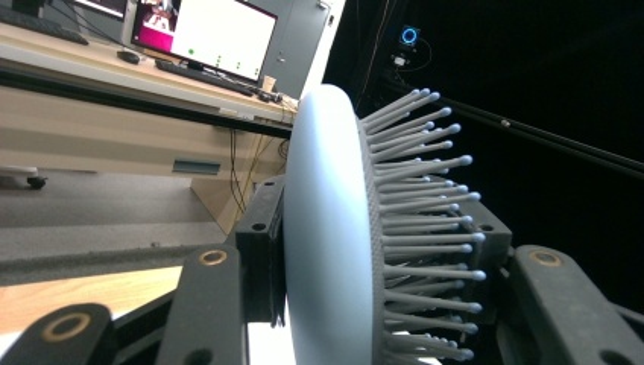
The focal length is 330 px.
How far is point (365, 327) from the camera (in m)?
0.068
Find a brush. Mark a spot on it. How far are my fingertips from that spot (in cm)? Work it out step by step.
Where the fingertips would meet: pixel (352, 201), depth: about 11.2 cm
Brush: pixel (354, 300), depth: about 6.8 cm
Ahead = object depth - fingertip depth = 6.8 - 11.2 = -4.4 cm
Right of the fingertips: about -0.4 cm
Down from the fingertips: about 1.8 cm
Straight-line distance = sqrt(ahead^2 + right^2 + down^2) = sqrt((-4.4)^2 + (-0.4)^2 + 1.8^2) = 4.8 cm
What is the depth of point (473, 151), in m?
1.200
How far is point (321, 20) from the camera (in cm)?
504.7
